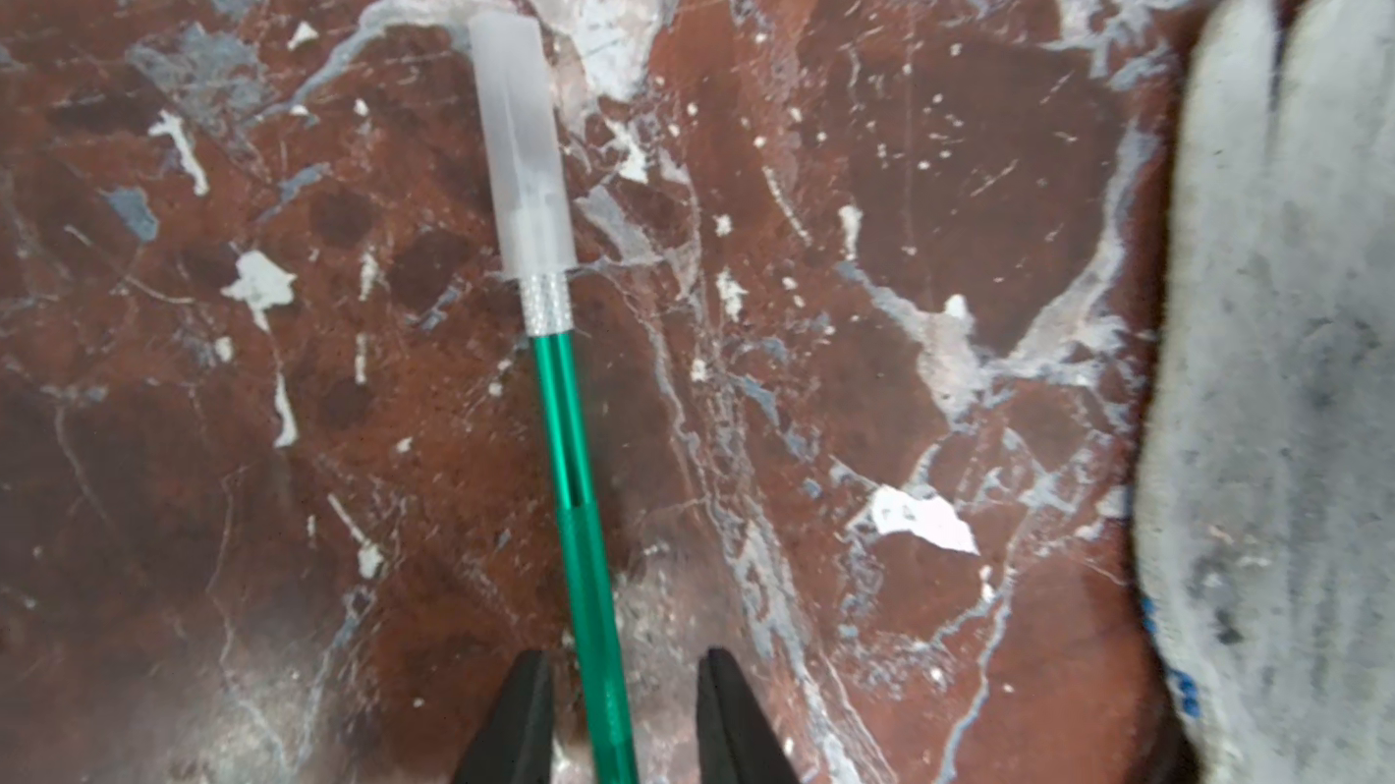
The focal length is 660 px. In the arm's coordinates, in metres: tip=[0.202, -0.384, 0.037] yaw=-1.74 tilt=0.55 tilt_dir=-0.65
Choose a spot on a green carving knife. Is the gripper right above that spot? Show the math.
Green carving knife: at (572, 458)
Going straight down, the gripper lands at: (593, 625)
Offset right in the image ≈ -0.004 m
Offset up in the image ≈ 0.028 m
Image right, in the arm's axes = (cos(yaw), sin(yaw)) = (cos(-1.74), sin(-1.74)) = (-0.168, -0.986)
Image up, in the arm's axes = (-sin(yaw), cos(yaw)) = (0.986, -0.168)
Move = offset right × image right + offset up × image up = -0.004 × (-0.168, -0.986) + 0.028 × (0.986, -0.168) = (0.028, -0.001) m
New position = tip + move = (0.202, -0.384) + (0.028, -0.001) = (0.230, -0.385) m
Length of the move = √(0.028² + (-0.001)²) = 0.028 m
Lined up (within 0.02 m)? 0.028 ≥ 0.02, so no
